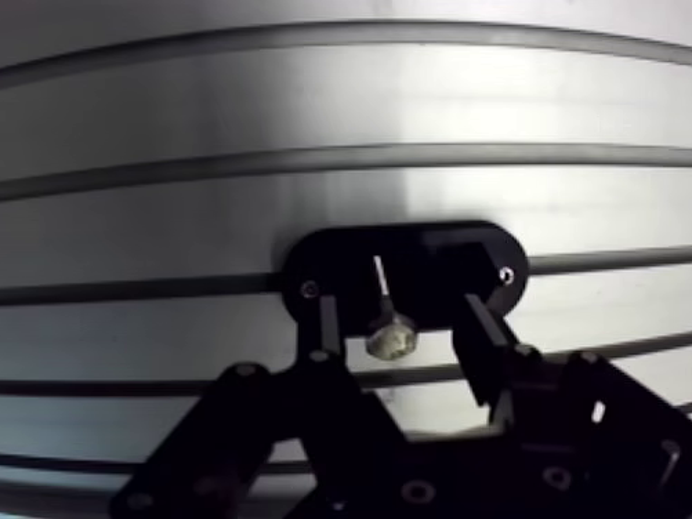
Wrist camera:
**Question:** depth check: the small metal bolt @ (387,337) vs the black oval holder @ (478,256), which is farther
**Answer:** black oval holder

**Question:** I want the one farther from the camera, pixel (504,343) or pixel (659,320).
**Answer:** pixel (659,320)

**Question:** How far away from the viewer does pixel (123,265) sit? In cm, please.
**Answer:** 21.2

**Question:** Give me the range from the camera to pixel (626,86). In cm, please.
**Answer:** 20.6

**Question:** need distance pixel (184,86) to the small metal bolt @ (387,337)
In cm, please.
**Answer:** 12.2

**Question:** distance camera pixel (123,149)
In cm, please.
**Answer:** 19.6

**Question:** Based on this photo, what's the distance between the black oval holder @ (478,256) and pixel (659,320)? In cm, please.
**Answer:** 12.1

